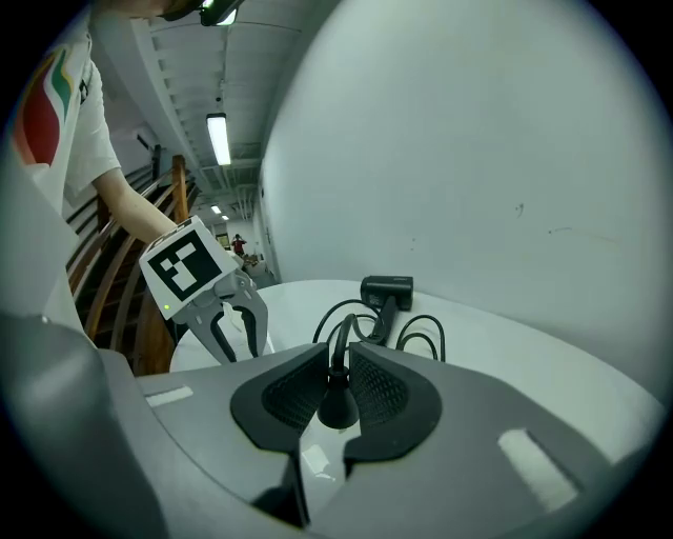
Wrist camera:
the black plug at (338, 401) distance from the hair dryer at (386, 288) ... 10.7 inches
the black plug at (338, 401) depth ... 3.5 inches
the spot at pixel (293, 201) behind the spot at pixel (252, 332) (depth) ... 37.8 inches
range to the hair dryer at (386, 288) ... 13.2 inches
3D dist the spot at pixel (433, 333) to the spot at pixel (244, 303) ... 12.3 inches
